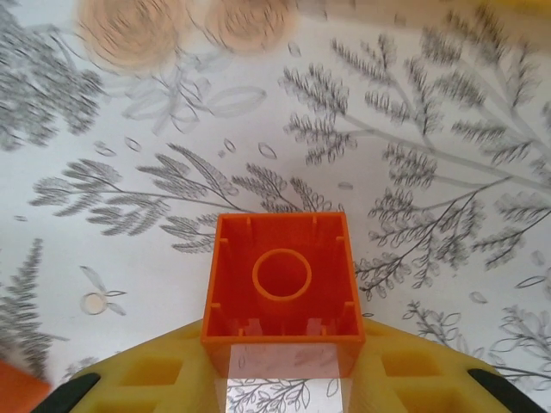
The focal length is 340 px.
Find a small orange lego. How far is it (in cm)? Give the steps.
Location: (284, 316)
Opposite edges: (208, 296), (357, 294)
Apparent span = √((357 - 208)² + (296 - 294)²) = 149 px
Real span ≈ 3.2 cm
Depth = focal length × real span / apparent span = 340 × 3.2 / 149 = 7.3 cm
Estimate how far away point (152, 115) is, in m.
0.119
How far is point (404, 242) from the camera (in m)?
0.114
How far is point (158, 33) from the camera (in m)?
0.119
